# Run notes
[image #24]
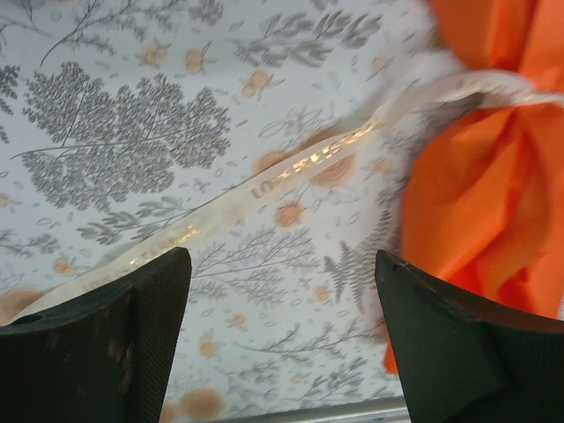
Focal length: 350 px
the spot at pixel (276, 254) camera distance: 29.5cm
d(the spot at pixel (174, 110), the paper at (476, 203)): 22.3cm
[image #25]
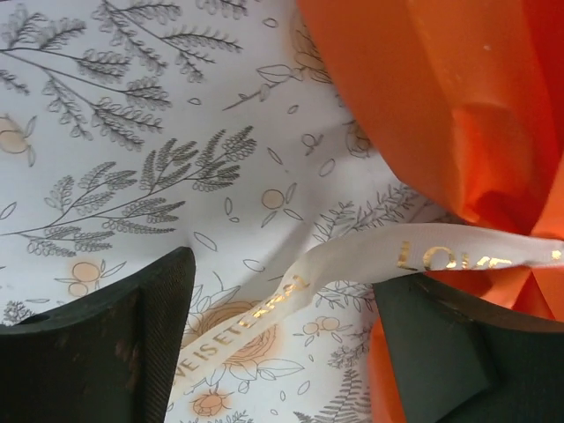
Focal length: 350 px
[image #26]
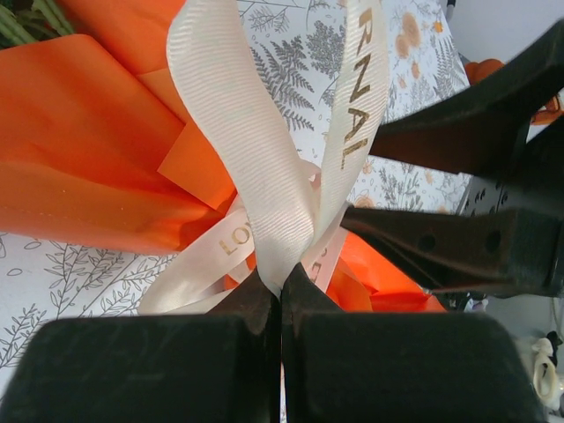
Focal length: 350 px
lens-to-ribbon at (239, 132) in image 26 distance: 9.8cm
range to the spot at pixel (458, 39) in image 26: 61.1cm
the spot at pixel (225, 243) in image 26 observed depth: 18.7cm
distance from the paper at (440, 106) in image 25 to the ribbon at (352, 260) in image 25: 6.1cm
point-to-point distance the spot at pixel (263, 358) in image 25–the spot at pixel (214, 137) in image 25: 12.2cm
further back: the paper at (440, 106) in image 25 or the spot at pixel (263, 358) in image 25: the spot at pixel (263, 358) in image 25
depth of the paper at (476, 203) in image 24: 23.3cm
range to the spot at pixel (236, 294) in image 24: 30.4cm
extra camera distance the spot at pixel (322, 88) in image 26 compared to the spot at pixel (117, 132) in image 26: 17.4cm
